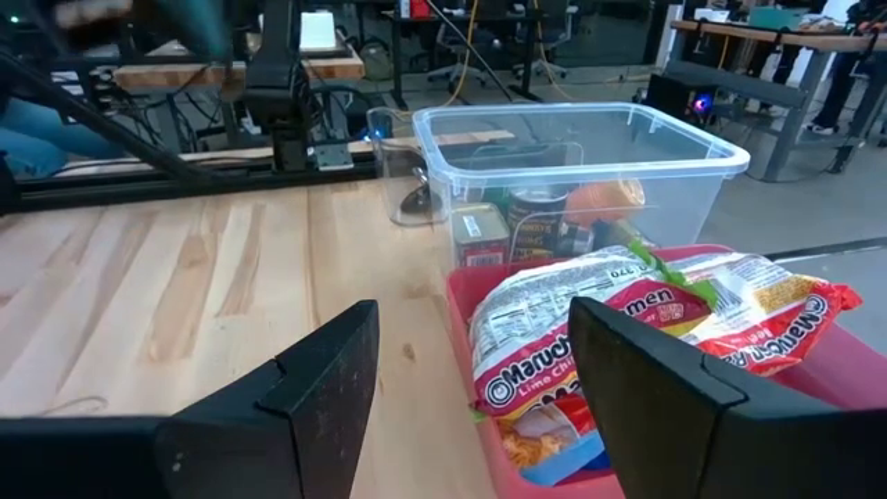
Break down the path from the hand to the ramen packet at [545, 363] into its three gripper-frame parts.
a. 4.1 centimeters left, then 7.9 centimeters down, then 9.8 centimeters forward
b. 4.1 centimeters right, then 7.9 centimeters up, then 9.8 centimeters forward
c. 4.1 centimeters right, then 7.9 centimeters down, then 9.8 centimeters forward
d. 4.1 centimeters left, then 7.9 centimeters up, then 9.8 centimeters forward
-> c
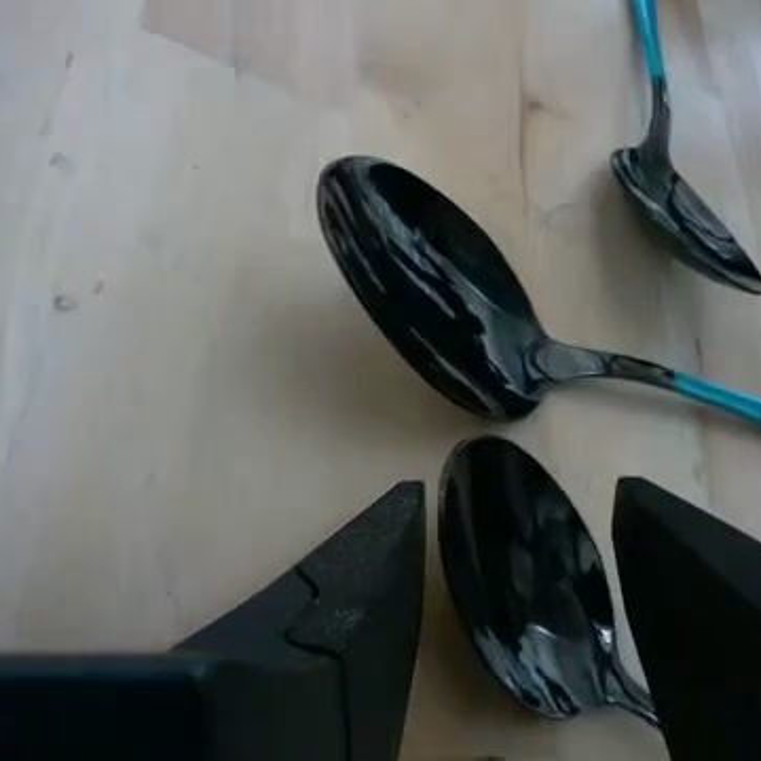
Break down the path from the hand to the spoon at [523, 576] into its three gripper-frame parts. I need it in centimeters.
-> 0.0 centimeters left, then 0.9 centimeters down, then 0.5 centimeters back
